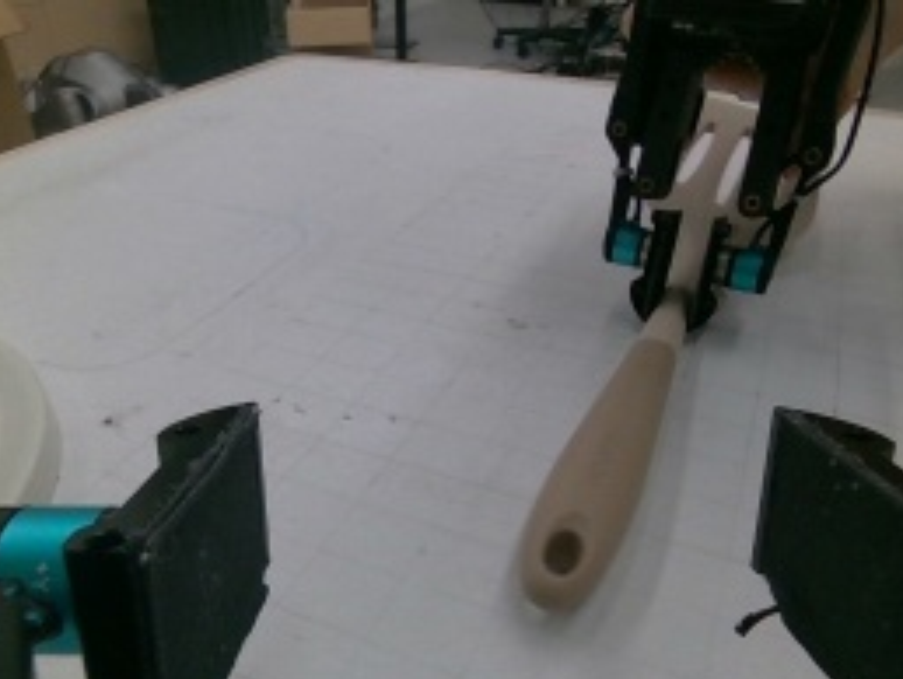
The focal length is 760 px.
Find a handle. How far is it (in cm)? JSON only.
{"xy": [593, 481], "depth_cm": 18.9}
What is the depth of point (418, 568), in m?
0.19
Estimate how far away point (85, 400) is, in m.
0.25
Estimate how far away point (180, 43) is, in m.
2.92
